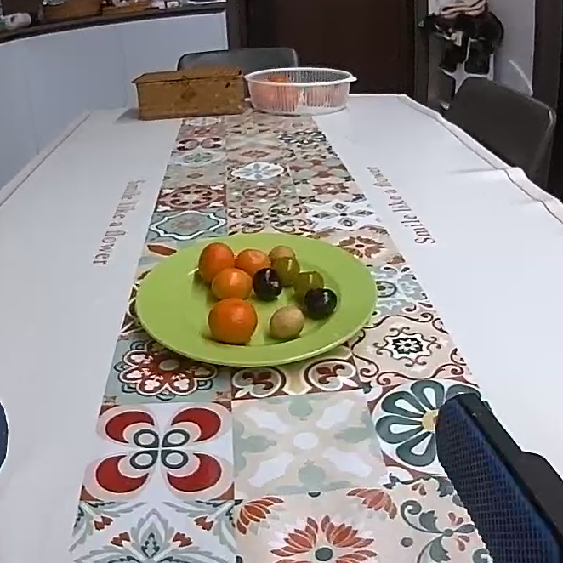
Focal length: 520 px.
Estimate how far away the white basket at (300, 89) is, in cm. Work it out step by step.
True size ≈ 23.6 cm
Edges: (247, 90), (349, 90)
Size in pixels = 349 − 247 = 102 px
Distance from the camera = focal length × true size / size in pixels = 520 × 23.6 / 102 = 120.3 cm
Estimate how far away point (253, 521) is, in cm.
27.8
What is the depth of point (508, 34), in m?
1.889
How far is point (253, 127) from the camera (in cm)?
106.0
